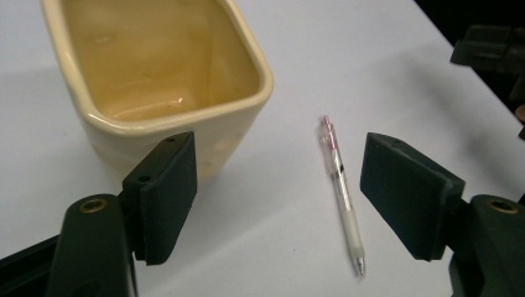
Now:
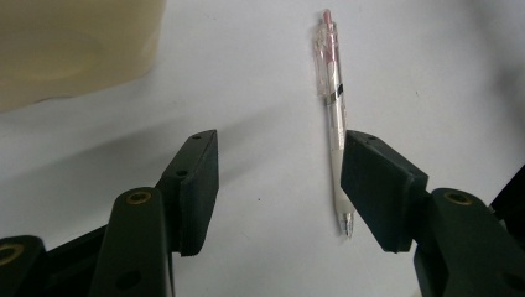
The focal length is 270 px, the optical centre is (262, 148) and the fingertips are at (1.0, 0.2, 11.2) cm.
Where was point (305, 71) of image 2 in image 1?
[315, 157]
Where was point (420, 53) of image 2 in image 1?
[399, 134]
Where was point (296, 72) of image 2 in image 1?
[309, 159]
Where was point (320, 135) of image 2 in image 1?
[331, 201]
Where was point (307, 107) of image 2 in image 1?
[320, 181]
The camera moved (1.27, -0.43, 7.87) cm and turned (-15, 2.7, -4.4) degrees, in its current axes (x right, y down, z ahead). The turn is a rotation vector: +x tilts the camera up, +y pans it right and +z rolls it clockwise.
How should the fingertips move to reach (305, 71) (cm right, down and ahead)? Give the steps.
Same point in image 1: (315, 157)
Lens distortion: small, but there's too little parallax to triangulate reliably
Estimated depth ≈ 17.7 cm
Right of the camera = (x - centre x) * depth / focal length = (305 - 262) * 17.7 / 270 = 2.8 cm
Down from the camera = (y - centre y) * depth / focal length = (71 - 148) * 17.7 / 270 = -5.0 cm
From the fingertips = (right, down, depth) - fingertips = (2.8, -5.0, 17.7) - (1.0, 0.2, 11.2) = (1.8, -5.2, 6.5) cm
Is that point where the fingertips would close? no
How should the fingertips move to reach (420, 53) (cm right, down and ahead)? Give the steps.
Same point in image 1: (399, 134)
Lens distortion: small
Corrected for the turn = (399, 134) rotated by (15, -2.7, 4.4) degrees = (392, 72)
Parallax in x = 392 - 420 = -28 px
Pixels from centre = 392 - 262 = 130 px
Depth = (focal length * move right - pixels from centre * move ahead) / parallax = (270 * 1.27 - 130 * 7.87) / (-28) = (342.9 - 1023.1) / (-28) = -680.2 / (-28) = 24.3 cm
Right of the camera ≈ 14.4 cm
Down from the camera ≈ -8.6 cm
From the fingertips = (right, down, depth) - fingertips = (14.4, -8.6, 24.3) - (1.0, 0.2, 11.2) = (13.4, -8.8, 13.1) cm
Is that point where the fingertips would close? no
